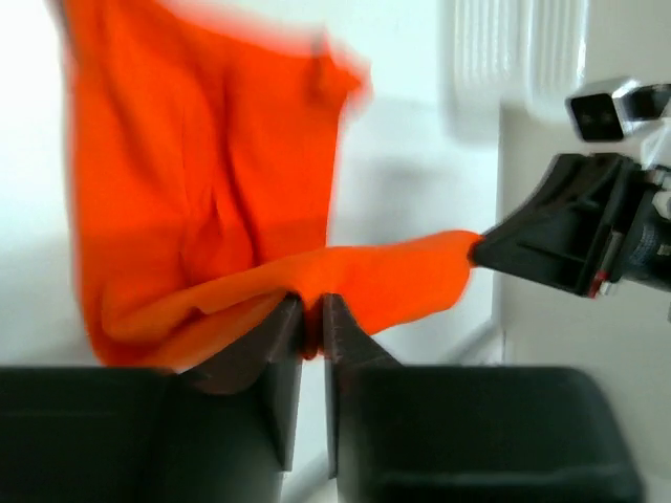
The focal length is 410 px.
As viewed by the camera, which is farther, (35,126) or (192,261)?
(192,261)

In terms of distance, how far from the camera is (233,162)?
0.915 ft

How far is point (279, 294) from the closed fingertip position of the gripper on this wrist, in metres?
0.012

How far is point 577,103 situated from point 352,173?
19.7cm

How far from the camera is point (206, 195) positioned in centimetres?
26.7

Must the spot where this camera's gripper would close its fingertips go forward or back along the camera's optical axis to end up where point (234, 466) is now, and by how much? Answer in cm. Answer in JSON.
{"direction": "back", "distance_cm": 8.8}

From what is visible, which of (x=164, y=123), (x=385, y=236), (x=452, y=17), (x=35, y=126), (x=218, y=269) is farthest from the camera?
(x=452, y=17)

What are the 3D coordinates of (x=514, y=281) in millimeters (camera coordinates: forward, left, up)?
(772, -352, -49)

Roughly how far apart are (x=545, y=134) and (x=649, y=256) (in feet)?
1.401

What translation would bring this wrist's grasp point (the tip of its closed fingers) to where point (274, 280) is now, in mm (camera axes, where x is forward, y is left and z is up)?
(3, 14, 8)

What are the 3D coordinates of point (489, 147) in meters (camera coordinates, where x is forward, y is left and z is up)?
(0.629, -0.248, 0.166)

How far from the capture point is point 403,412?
3.2 cm

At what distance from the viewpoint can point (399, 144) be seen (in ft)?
1.471

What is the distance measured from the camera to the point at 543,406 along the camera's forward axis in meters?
0.032

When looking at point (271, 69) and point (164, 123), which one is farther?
point (271, 69)

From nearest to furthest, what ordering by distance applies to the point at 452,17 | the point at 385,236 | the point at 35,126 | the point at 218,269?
the point at 35,126 < the point at 218,269 < the point at 385,236 < the point at 452,17

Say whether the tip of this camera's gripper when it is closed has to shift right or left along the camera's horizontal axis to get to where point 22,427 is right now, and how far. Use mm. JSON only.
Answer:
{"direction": "left", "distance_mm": 18}

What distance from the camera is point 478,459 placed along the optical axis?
3.0cm

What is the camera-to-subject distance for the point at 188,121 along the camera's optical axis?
0.256m

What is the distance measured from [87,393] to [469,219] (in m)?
0.614

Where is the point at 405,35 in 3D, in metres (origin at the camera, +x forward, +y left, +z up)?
(0.437, -0.083, 0.236)

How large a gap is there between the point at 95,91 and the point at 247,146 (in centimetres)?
9.7

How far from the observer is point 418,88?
466 mm

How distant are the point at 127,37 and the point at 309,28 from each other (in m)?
0.161

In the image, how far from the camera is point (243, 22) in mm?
290

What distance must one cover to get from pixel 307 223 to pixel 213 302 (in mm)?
172

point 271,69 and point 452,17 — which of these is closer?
point 271,69
